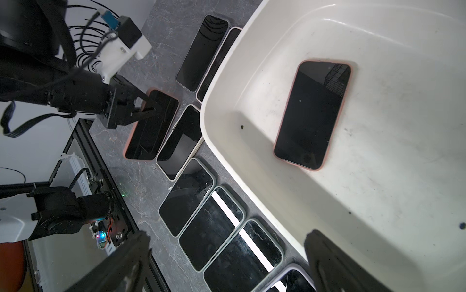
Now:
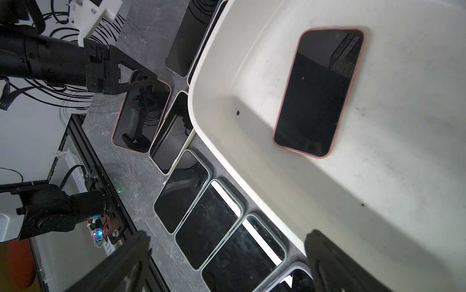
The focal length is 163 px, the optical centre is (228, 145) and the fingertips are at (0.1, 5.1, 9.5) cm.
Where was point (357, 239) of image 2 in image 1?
[345, 243]
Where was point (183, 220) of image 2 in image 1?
[187, 224]
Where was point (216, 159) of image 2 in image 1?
[221, 168]
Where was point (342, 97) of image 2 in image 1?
[333, 119]
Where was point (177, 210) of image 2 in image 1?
[182, 214]
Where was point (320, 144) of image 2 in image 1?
[314, 158]
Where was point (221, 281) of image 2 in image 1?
[222, 282]
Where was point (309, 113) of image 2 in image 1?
[305, 130]
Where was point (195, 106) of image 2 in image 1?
[206, 121]
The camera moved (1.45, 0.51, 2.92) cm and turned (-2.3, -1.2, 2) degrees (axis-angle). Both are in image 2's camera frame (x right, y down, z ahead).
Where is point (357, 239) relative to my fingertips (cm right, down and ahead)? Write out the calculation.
Same point in image 1: (345, 243)
Lens distortion: small
Without the rotation = (345, 243) rotated by (2.3, 1.2, -2) degrees = (351, 232)
Disparity in y = 232 − 239 = -7 px, too small to triangulate
Depth ≈ 19.5 cm
Right of the camera ≈ 15.5 cm
Down from the camera ≈ 10.5 cm
From the fingertips = (right, down, depth) − fingertips = (15.5, 10.5, 19.5) − (0.1, 5.1, 9.5) = (15.4, 5.4, 10.0) cm
If I closed now, would that point be between the fingertips? no
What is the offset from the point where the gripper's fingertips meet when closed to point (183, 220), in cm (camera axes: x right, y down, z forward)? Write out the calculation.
Same point in image 1: (187, 224)
Lens distortion: small
Without the rotation = (187, 224) rotated by (2.3, 1.2, -2) degrees = (194, 217)
Disparity in x = 194 − 183 = 11 px
Pixels from centre = 194 − 228 = -34 px
Depth = (focal length × move right − pixels from centre × move ahead) / disparity = (163 × 1.45 − (-34) × 2.92) / 11 = (236.35 − (-99.28)) / 11 = 335.63 / 11 = 30.5 cm
Right of the camera ≈ -8.5 cm
Down from the camera ≈ 13.0 cm
From the fingertips = (right, down, depth) − fingertips = (-8.5, 13.0, 30.5) − (0.1, 5.1, 9.5) = (-8.6, 7.9, 21.0) cm
If I closed now, would that point be between the fingertips? no
